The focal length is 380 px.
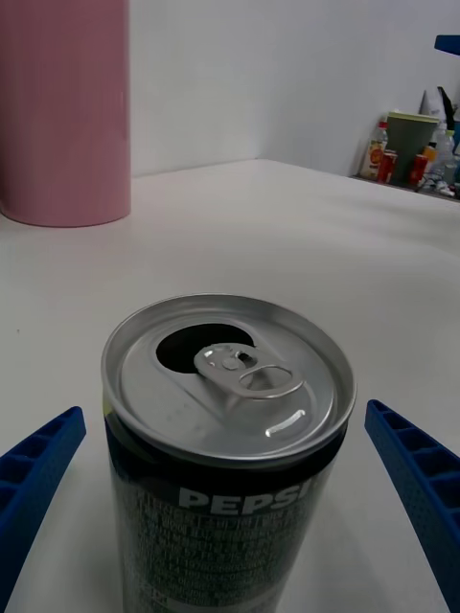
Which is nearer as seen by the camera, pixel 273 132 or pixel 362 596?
pixel 362 596

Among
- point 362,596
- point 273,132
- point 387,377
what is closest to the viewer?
point 362,596

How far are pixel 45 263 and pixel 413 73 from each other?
1.838m

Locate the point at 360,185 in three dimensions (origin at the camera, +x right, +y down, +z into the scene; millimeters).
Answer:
(273, -255, 775)

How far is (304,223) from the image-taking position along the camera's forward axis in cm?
51.4

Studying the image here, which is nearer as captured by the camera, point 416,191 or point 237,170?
point 237,170

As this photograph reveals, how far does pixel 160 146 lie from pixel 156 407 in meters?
0.670

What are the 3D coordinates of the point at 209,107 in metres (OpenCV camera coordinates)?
(-0.037, -0.384, 0.715)

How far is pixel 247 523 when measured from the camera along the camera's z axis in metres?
0.068

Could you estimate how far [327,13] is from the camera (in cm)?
89.9

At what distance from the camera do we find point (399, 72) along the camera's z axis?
1447 mm

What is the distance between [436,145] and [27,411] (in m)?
1.775

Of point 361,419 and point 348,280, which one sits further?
point 348,280

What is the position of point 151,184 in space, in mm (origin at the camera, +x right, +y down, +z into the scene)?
(-124, -200, 605)

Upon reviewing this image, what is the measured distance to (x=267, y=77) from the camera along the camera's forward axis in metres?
0.819

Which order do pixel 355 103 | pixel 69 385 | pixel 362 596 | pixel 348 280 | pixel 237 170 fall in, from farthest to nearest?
pixel 355 103, pixel 237 170, pixel 348 280, pixel 69 385, pixel 362 596

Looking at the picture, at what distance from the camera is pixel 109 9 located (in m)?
0.341

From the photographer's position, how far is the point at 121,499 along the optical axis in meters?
0.081

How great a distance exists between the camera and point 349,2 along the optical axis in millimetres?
955

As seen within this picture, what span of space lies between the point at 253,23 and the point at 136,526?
0.874 metres

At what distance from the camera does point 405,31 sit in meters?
1.333

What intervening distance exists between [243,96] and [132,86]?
29.5 cm
